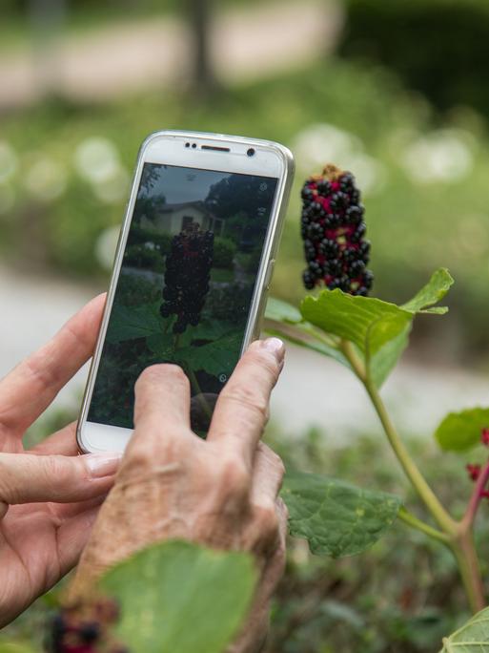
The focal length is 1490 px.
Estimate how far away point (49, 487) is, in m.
0.594
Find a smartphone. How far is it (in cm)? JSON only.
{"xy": [186, 274], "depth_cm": 63.3}
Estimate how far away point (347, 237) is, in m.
0.606
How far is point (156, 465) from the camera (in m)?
0.492
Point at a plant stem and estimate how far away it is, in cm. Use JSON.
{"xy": [399, 445], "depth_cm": 62.0}
